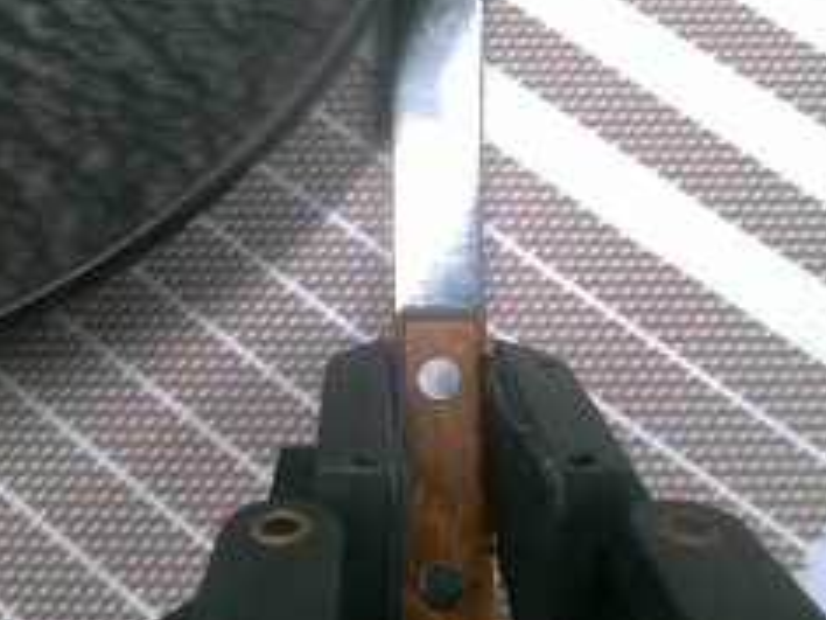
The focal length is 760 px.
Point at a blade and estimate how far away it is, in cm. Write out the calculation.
Position in the image: (439, 75)
Edge pixels: (393, 127), (481, 127)
Size in pixels = 481 - 393 = 88 px
Real size ≈ 1.2 cm
Distance = focal length · real size / size in pixels = 760 · 1.2 / 88 = 10.4 cm
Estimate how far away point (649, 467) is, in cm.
11.1
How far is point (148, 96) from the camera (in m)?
0.105
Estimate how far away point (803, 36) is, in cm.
12.1
